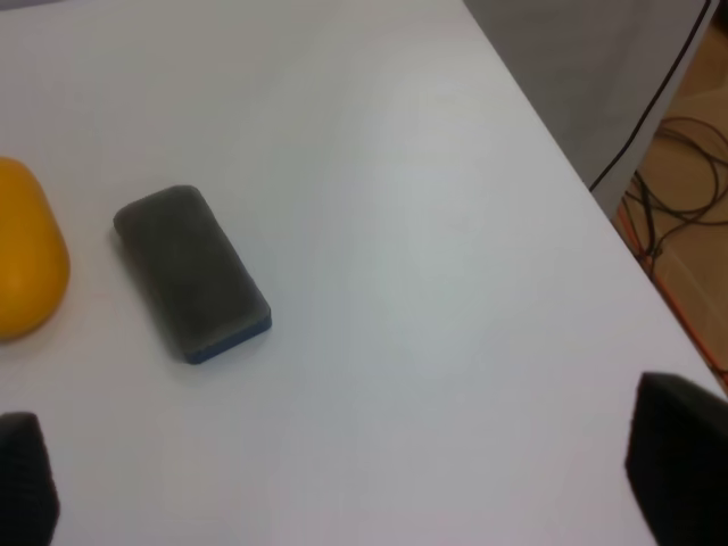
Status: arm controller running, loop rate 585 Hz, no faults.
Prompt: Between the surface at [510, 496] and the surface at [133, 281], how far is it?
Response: Estimated: 0.226 meters.

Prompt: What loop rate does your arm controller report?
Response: The arm controller reports a loop rate of 585 Hz.

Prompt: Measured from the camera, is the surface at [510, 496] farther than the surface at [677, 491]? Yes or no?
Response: Yes.

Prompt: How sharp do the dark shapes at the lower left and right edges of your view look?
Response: They look blurry and out of focus.

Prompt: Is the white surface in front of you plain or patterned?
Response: Plain

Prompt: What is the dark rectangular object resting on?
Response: A white table

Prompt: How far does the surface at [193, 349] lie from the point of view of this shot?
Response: Depth: 0.336 meters.

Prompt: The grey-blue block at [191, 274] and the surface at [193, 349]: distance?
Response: My estimate is 0.042 meters.

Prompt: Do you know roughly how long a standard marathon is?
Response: About 42 kilometres

